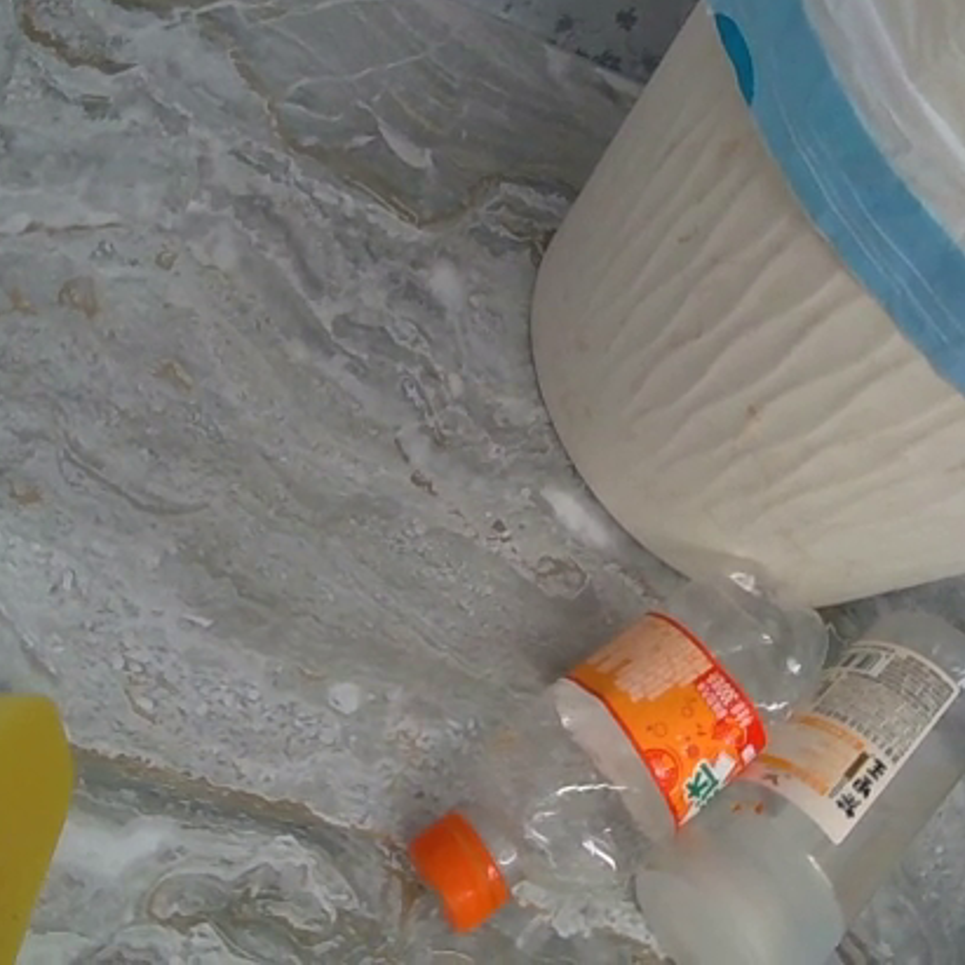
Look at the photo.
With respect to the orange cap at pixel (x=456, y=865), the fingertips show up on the right side of the frame.
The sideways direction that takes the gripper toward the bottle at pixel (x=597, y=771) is right.
